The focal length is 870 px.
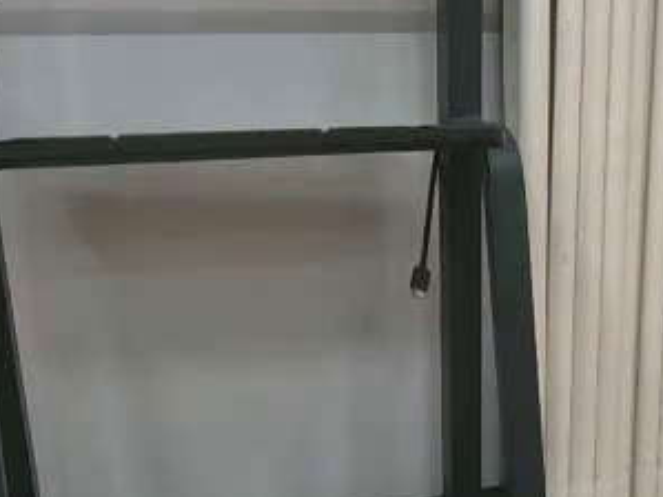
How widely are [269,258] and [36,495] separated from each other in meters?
0.385

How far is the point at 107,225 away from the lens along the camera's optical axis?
1038mm

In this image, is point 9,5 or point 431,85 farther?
point 431,85

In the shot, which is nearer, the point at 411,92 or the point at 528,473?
the point at 528,473

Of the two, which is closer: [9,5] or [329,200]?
[9,5]

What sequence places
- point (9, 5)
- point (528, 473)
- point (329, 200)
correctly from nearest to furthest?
1. point (528, 473)
2. point (9, 5)
3. point (329, 200)

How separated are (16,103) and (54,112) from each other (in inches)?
1.54

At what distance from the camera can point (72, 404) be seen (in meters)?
1.056

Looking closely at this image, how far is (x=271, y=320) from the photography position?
3.619ft

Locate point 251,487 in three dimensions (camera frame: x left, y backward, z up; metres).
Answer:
(0.105, -1.126, -0.315)

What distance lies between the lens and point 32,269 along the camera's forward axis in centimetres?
102.5

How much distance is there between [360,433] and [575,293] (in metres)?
0.344

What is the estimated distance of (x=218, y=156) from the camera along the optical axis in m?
0.772

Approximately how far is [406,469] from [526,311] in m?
0.409

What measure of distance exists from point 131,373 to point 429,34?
554 millimetres

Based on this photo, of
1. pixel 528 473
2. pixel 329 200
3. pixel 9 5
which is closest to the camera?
pixel 528 473

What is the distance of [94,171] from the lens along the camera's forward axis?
3.341 feet

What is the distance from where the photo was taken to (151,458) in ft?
3.569

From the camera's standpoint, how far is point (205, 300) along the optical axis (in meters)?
1.078

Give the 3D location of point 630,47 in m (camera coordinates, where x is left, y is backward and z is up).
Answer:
(-0.349, -1.015, 0.232)

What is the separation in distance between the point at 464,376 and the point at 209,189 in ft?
1.237

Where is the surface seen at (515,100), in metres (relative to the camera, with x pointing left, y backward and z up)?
(-0.220, -1.041, 0.173)

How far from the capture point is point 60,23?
996 mm
